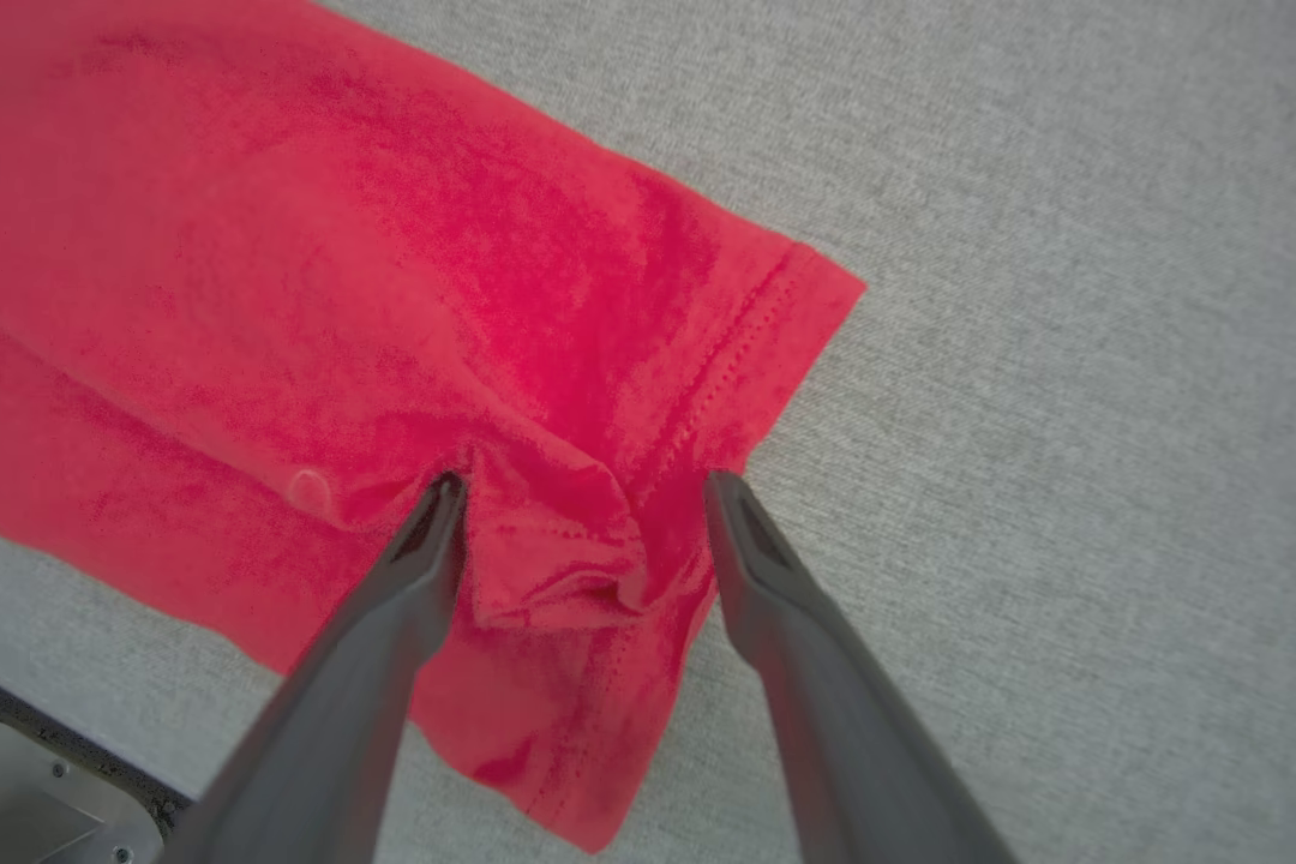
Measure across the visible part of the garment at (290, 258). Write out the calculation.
True size ~ 13.3 cm
Edge pixels: (121, 588), (400, 45)
Apparent size = sqrt((400 - 121)**2 + (588 - 45)**2) = 610 px
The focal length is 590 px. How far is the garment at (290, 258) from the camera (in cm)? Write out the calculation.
Depth = focal length * true size / apparent size = 590 * 13.3 / 610 = 12.9 cm
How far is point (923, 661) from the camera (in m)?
0.120
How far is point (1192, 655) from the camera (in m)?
0.118
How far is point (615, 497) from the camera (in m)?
0.113
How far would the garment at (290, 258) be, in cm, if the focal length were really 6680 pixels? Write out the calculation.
Depth = focal length * true size / apparent size = 6680 * 13.3 / 610 = 145.6 cm
